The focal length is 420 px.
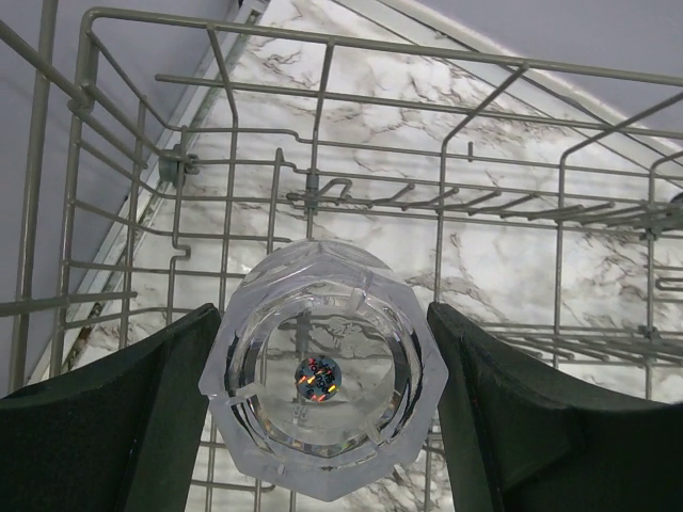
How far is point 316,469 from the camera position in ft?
0.373

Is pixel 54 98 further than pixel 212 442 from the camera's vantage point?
No

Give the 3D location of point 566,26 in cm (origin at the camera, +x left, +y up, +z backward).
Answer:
(-19.6, 20.9, -36.7)

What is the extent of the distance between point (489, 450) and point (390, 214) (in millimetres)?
307

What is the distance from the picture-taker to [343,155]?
1.257ft

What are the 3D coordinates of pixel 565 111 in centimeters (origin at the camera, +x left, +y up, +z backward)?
(-22.1, 15.1, -41.6)

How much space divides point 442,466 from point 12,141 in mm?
396

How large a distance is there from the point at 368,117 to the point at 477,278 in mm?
181

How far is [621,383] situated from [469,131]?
0.283m

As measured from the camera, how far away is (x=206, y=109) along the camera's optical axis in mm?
371

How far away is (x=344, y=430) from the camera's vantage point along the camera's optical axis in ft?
0.392

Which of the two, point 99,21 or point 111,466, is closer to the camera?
point 111,466

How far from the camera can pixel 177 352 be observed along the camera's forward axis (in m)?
0.105

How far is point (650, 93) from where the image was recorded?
397 millimetres

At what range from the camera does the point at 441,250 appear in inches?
15.20

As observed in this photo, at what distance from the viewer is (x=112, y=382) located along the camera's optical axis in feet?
0.262

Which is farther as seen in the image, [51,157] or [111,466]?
[51,157]

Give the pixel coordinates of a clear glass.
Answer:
(323, 437)
